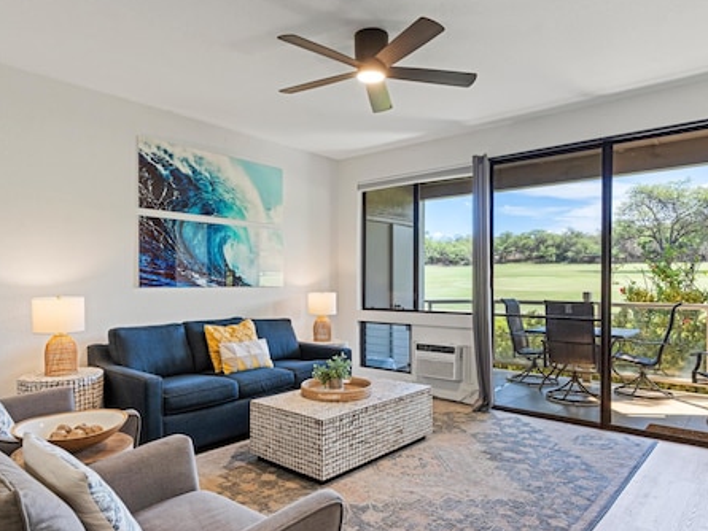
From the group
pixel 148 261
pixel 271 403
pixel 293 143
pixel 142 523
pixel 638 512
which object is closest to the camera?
pixel 142 523

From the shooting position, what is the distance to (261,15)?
9.16ft

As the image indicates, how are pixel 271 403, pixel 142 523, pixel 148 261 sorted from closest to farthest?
pixel 142 523, pixel 271 403, pixel 148 261

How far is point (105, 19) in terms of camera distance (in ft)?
9.36

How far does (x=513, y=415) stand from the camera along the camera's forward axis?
14.7 feet

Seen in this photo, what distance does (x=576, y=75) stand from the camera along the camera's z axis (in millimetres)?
3641

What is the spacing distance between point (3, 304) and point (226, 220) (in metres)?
1.98

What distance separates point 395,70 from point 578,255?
2638mm

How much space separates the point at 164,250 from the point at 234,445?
1.83 meters

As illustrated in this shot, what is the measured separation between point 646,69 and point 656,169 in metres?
1.25

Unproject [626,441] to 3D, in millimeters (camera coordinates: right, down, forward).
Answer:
(2081, 1350, 3695)

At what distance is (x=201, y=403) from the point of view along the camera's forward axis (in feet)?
11.4

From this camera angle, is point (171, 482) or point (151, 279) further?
point (151, 279)

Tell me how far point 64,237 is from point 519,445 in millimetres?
3795

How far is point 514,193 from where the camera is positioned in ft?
16.1

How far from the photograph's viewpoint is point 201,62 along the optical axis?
11.2 ft

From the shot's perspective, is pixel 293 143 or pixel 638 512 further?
pixel 293 143

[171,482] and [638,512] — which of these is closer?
[171,482]

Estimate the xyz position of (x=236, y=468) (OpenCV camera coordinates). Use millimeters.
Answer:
(-778, 1344, 3169)

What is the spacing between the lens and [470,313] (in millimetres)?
5096

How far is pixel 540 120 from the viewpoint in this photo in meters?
4.53

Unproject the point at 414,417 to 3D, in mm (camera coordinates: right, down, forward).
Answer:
(446, 1127, 3570)

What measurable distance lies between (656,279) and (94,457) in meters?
4.77
